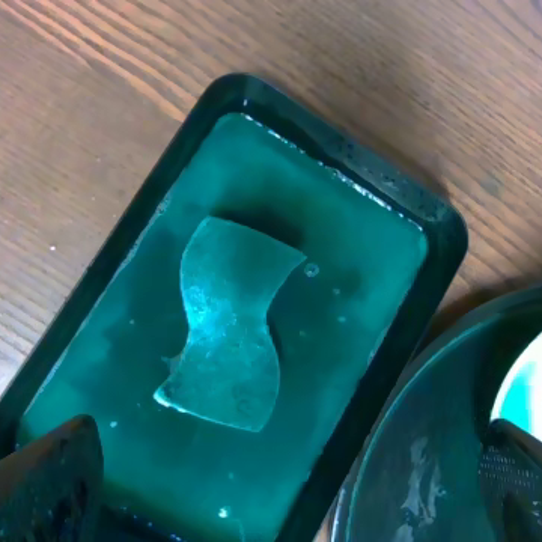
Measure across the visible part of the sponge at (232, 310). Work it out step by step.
Actual size ≈ 11.6 cm
Opposite edges: (210, 420), (249, 229)
Size in pixels = √((249 − 210)² + (420 − 229)²) = 195 px
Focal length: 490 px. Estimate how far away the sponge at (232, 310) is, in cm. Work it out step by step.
Distance from the camera = focal length × actual size / size in pixels = 490 × 11.6 / 195 = 29.1 cm
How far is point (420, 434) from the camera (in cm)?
33.0
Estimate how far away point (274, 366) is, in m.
0.293
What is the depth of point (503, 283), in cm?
35.5
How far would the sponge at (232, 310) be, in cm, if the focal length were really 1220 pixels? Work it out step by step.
Distance from the camera = focal length × actual size / size in pixels = 1220 × 11.6 / 195 = 72.6 cm
